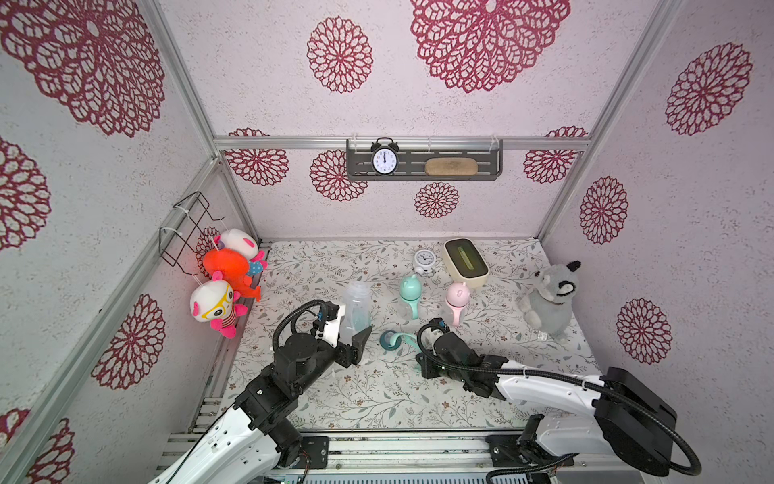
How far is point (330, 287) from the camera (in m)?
1.089
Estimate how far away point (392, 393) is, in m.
0.853
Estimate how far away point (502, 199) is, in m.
1.145
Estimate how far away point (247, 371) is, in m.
0.891
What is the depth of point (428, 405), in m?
0.832
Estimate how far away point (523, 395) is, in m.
0.563
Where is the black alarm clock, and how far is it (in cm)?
(385, 160), 91.6 cm
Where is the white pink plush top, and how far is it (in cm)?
(232, 239), 95.4 cm
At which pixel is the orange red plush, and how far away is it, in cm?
(229, 262), 90.5 cm
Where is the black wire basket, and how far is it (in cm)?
(171, 244), 73.7 cm
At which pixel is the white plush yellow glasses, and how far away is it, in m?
(213, 301), 0.812 m
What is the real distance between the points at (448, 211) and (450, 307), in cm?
46.2
